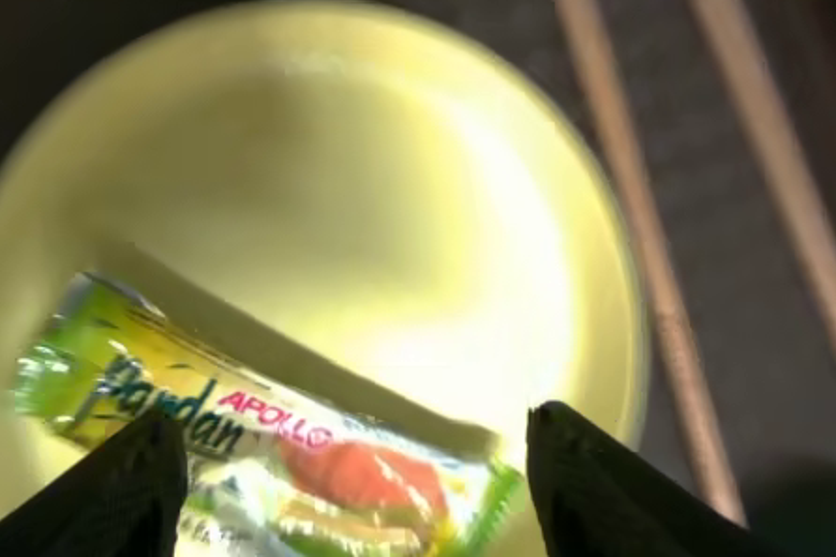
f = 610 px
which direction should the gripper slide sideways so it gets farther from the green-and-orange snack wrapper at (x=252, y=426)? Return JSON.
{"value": "right"}
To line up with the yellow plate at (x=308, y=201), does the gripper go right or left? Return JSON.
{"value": "left"}
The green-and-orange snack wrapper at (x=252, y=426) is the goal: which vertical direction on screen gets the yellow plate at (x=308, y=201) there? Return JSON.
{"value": "down"}
